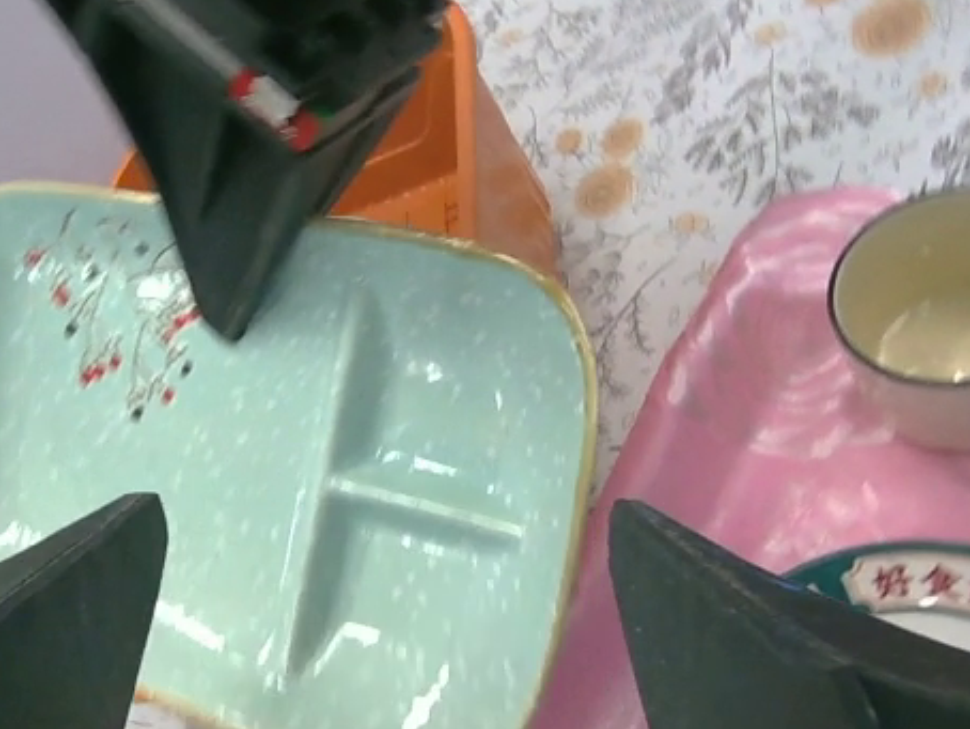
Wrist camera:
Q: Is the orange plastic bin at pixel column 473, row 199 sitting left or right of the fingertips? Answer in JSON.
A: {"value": "right"}
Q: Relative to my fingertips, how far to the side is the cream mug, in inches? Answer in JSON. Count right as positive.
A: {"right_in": 10.2}
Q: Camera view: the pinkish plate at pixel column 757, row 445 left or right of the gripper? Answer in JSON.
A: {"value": "right"}
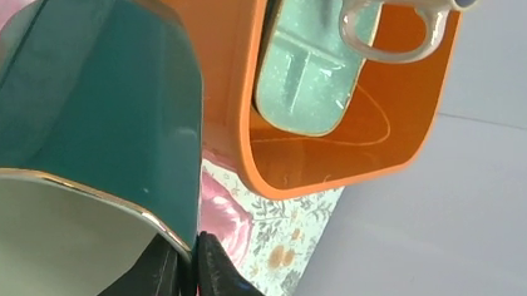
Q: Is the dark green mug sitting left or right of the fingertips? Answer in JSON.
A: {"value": "left"}
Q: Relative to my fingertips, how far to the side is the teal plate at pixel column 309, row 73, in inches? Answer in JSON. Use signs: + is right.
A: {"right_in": 4.0}
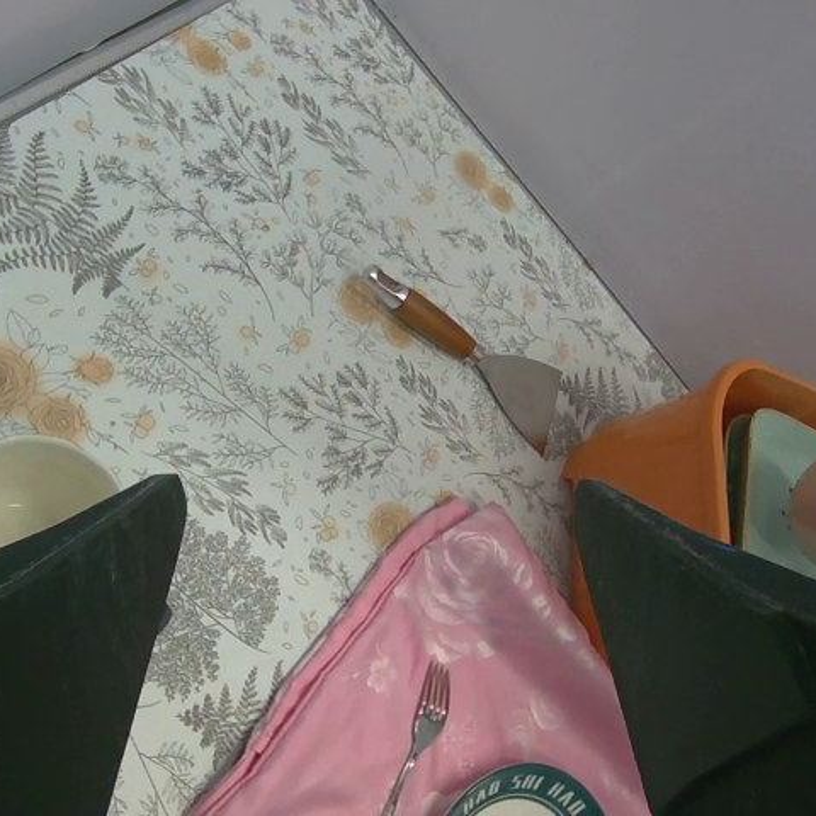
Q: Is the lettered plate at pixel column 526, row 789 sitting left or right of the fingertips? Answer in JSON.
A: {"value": "right"}
